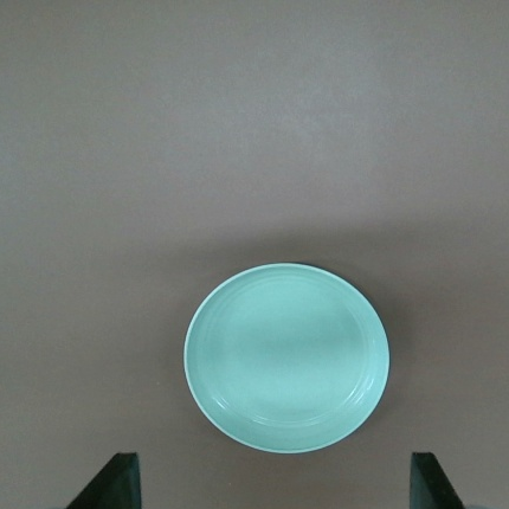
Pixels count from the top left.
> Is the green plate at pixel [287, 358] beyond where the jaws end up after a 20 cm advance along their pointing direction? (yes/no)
yes
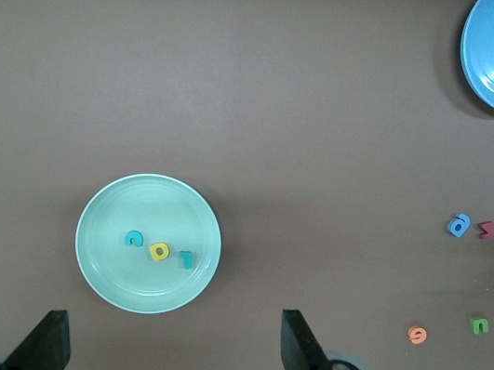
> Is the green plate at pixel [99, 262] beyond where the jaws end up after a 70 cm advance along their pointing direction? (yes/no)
no
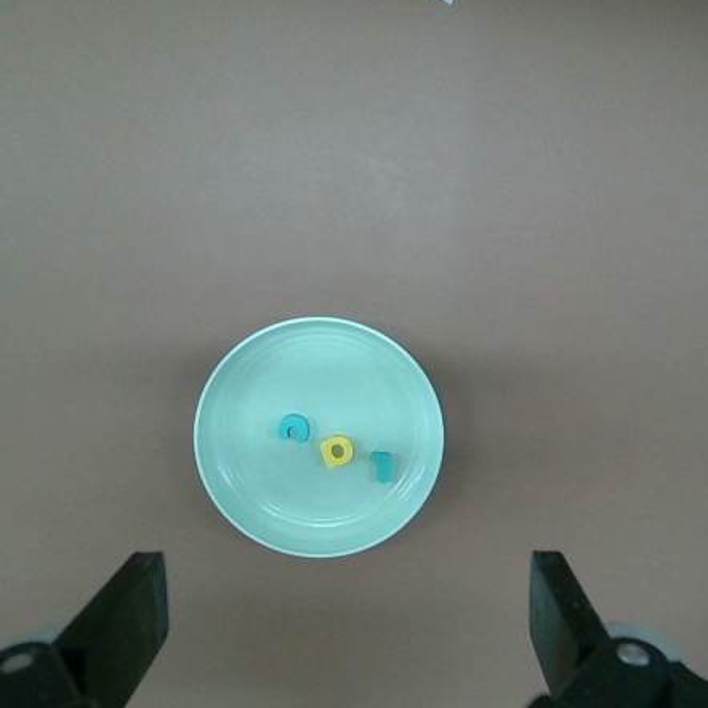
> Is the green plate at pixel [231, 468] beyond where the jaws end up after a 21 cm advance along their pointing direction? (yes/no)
yes
